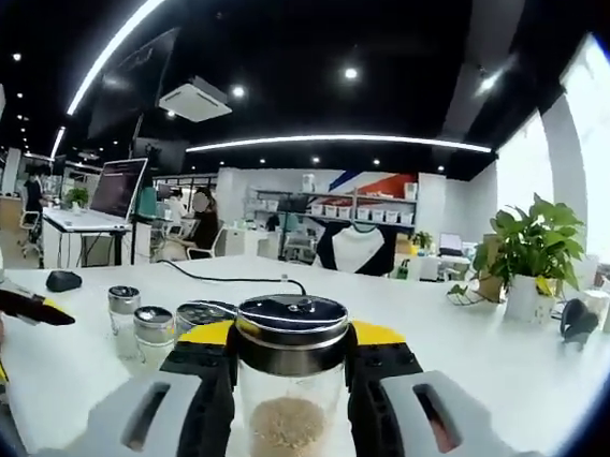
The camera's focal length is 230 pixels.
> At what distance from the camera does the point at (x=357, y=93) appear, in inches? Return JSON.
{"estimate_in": 110.5}
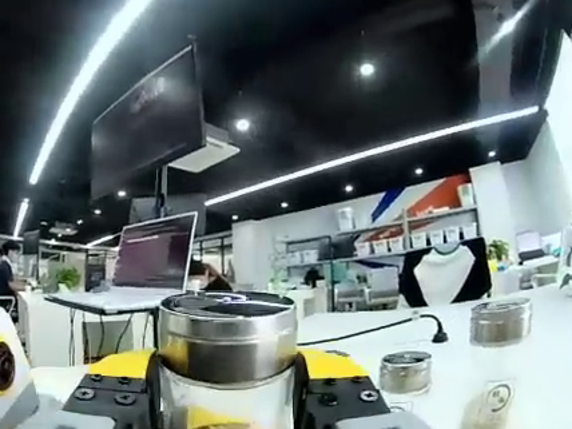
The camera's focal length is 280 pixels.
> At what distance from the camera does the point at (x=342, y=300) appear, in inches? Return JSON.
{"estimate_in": 168.8}
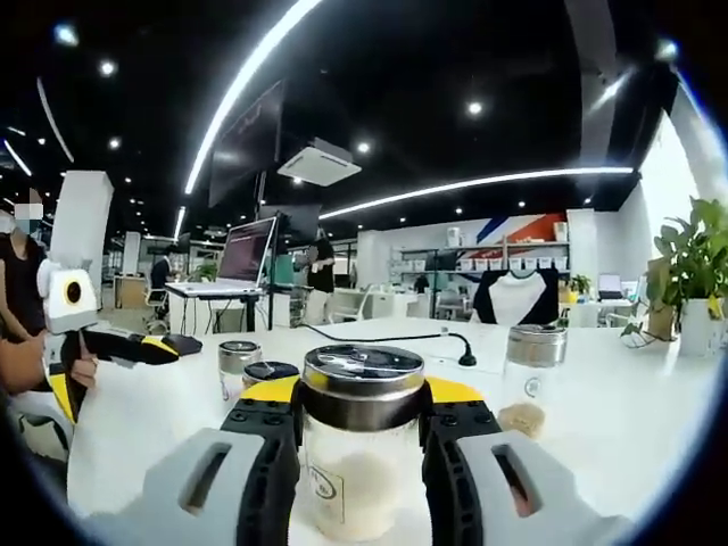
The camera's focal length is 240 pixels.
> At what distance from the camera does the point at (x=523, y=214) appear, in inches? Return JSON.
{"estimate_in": 163.0}
